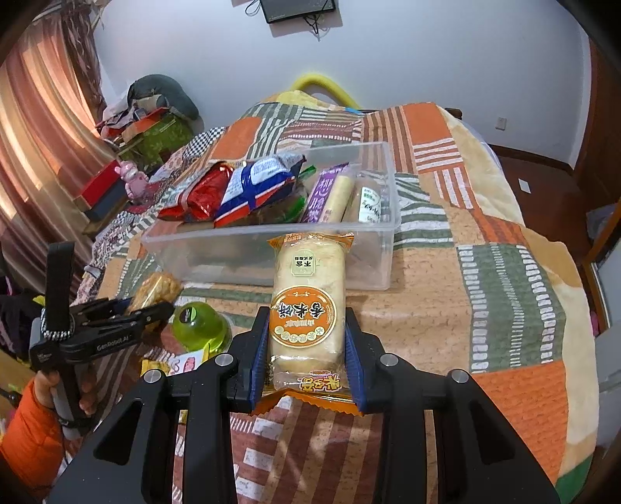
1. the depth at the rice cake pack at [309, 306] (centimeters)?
About 10.6 centimeters from the camera.
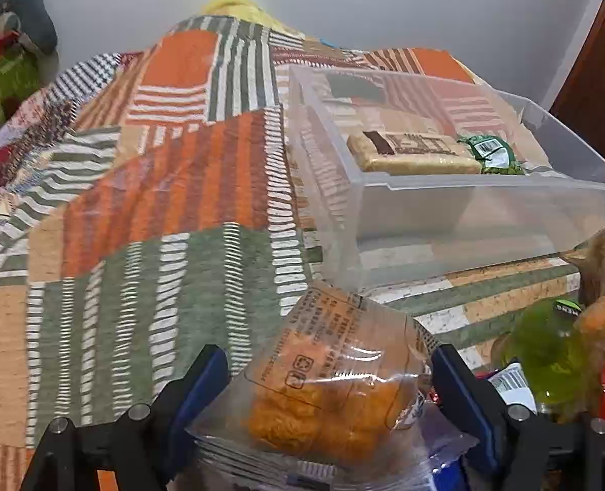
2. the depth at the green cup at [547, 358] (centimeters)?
About 10.5 centimeters from the camera.
